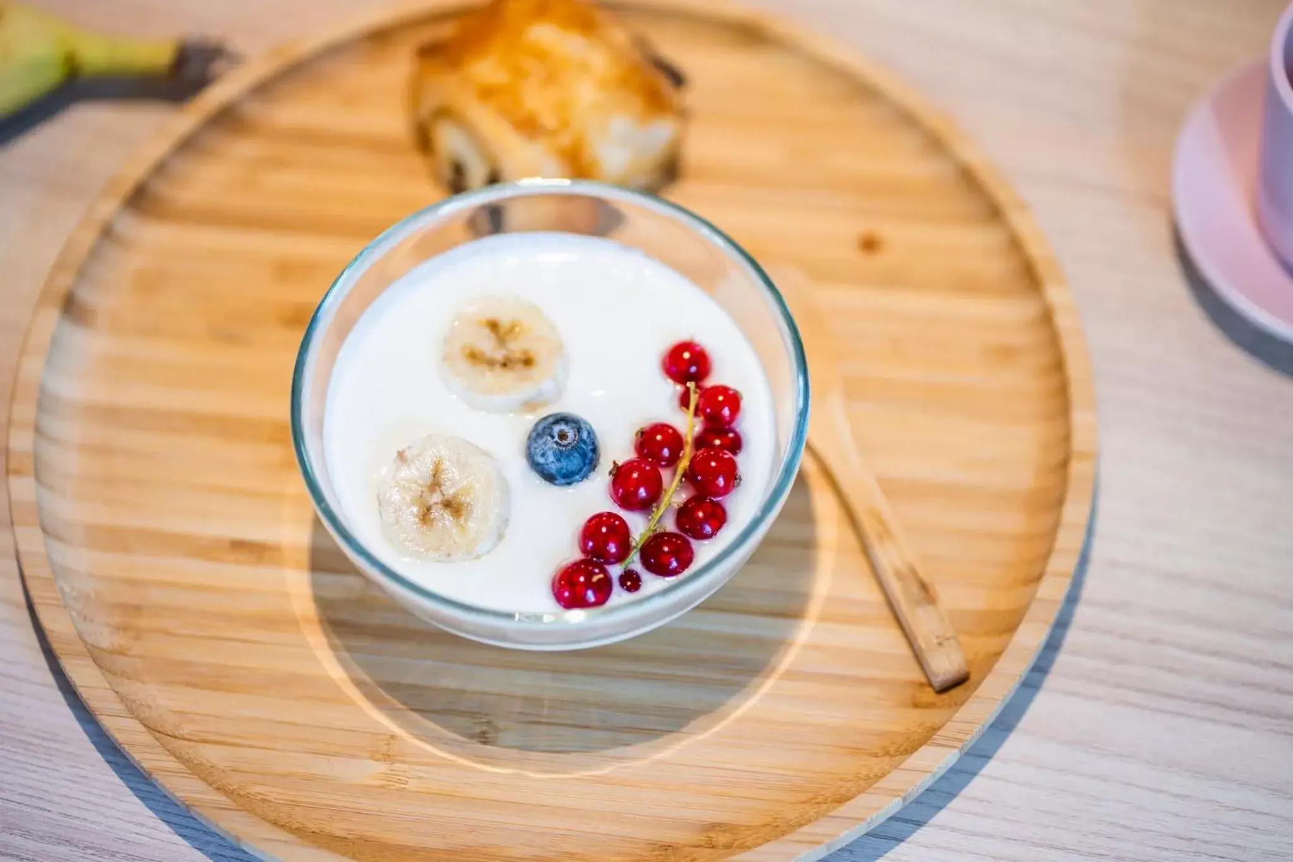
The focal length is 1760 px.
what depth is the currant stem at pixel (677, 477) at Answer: 14.9 in
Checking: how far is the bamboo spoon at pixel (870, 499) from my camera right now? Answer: 16.4 in
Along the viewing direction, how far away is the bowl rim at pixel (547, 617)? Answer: 14.3 in
